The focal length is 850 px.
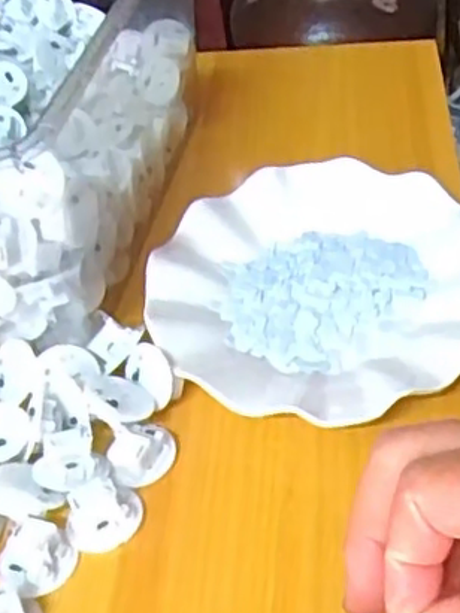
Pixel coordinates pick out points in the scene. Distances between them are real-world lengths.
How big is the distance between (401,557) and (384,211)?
0.273 metres

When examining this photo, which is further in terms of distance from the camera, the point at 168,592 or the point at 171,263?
the point at 171,263

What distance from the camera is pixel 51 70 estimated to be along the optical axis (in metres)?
0.570

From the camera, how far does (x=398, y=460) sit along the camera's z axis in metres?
0.254

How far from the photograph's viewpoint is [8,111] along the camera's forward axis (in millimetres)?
531

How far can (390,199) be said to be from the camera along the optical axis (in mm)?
482

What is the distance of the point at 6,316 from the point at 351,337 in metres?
0.171

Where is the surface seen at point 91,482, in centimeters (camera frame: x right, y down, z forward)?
(-5.9, 7.7, 38.1)

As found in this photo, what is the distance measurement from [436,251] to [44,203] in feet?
0.671

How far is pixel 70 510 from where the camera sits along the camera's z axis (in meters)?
0.375

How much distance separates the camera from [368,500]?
260mm

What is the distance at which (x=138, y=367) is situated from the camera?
42.1 centimetres

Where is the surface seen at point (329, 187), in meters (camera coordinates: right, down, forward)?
(0.059, -0.071, 0.497)

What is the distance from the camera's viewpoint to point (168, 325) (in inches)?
16.97

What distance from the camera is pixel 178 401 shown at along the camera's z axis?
1.377ft

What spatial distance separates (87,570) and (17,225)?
15.5 centimetres

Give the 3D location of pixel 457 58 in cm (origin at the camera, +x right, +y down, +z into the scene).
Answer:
(38.6, -42.1, 139.2)

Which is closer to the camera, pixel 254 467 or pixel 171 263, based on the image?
pixel 254 467

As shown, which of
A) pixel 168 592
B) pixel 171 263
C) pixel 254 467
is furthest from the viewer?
pixel 171 263

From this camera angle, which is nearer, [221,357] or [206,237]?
[221,357]

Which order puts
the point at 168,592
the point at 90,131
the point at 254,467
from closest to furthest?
the point at 168,592, the point at 254,467, the point at 90,131

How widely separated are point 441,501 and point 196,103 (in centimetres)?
44.2

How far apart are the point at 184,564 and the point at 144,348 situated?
10.8 centimetres
